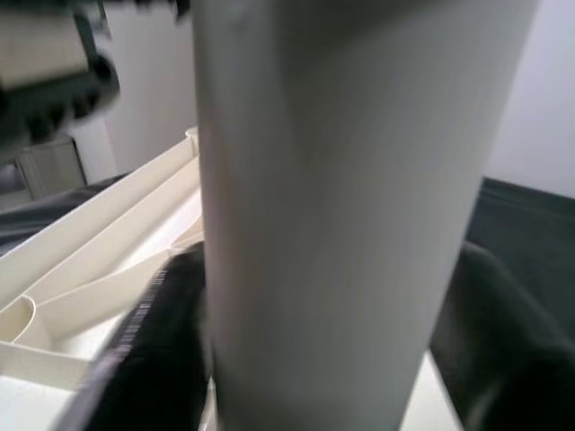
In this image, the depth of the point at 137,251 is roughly 35.7 cm.
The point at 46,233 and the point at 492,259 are 35.4 cm apart.
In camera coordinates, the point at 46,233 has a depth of 31.7 cm.
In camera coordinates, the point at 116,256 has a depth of 34.8 cm.
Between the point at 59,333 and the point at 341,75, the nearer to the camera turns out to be the point at 341,75.
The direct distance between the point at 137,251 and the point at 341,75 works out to 35.5 cm.
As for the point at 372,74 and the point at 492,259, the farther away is the point at 492,259.
